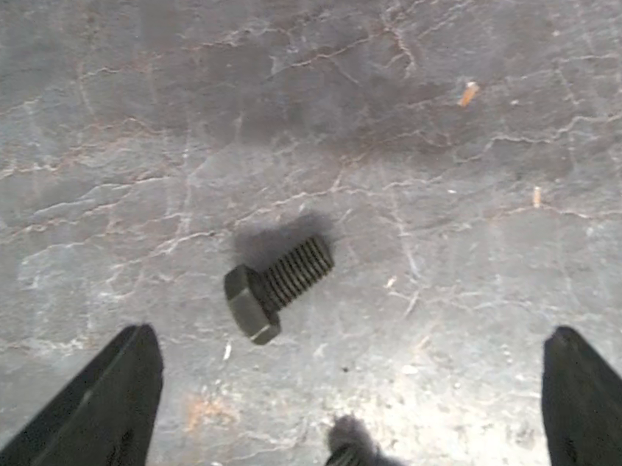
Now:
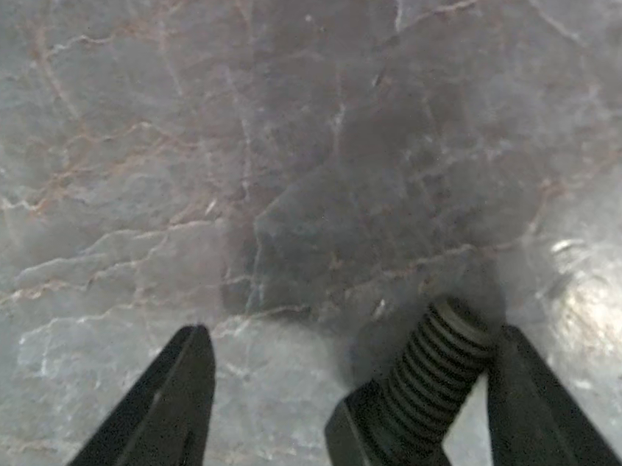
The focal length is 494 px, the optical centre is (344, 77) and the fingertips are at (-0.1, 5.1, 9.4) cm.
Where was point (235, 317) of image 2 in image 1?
[168, 241]
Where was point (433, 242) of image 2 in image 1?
[285, 191]
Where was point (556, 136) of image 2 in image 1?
[348, 132]
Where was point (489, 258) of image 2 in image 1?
[315, 200]
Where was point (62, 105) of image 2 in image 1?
[84, 106]
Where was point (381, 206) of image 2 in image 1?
[259, 169]
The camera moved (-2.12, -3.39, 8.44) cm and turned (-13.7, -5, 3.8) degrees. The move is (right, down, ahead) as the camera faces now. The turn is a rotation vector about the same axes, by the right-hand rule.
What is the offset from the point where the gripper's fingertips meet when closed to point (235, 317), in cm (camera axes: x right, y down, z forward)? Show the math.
Same point in image 1: (168, 241)
Lens distortion: small
Corrected for the turn = (168, 241) rotated by (13.7, 5, -3.8) degrees = (229, 124)
Shift in y = 124 - 317 = -193 px
Pixels from centre = 124 - 77 = 47 px
Depth = (focal length * move down - pixels from centre * move ahead) / shift = (494 * (-3.39) - 47 * 8.44) / (-193) = (-1674.66 - 396.68) / (-193) = -2071.34 / (-193) = 10.7 cm
Right of the camera ~ -2.4 cm
Down from the camera ~ 4.9 cm
Offset = (right, down, depth) - fingertips = (-2.4, 4.9, 10.7) - (-0.1, 5.1, 9.4) = (-2.3, -0.2, 1.3) cm
Between the fingers? maybe
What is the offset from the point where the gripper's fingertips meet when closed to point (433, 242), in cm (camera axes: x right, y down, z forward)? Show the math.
Same point in image 1: (285, 191)
Lens distortion: small
Corrected for the turn = (285, 191) rotated by (13.7, 5, -3.8) degrees = (333, 73)
Shift in y = 73 - 242 = -169 px
Pixels from centre = 73 - 77 = -4 px
Depth = (focal length * move down - pixels from centre * move ahead) / shift = (494 * (-3.39) - (-4) * 8.44) / (-169) = (-1674.66 - (-33.76)) / (-169) = -1640.9 / (-169) = 9.7 cm
Right of the camera ~ 1.7 cm
Down from the camera ~ 3.0 cm
Offset = (right, down, depth) - fingertips = (1.7, 3.0, 9.7) - (-0.1, 5.1, 9.4) = (1.8, -2.1, 0.3) cm
Between the fingers? maybe
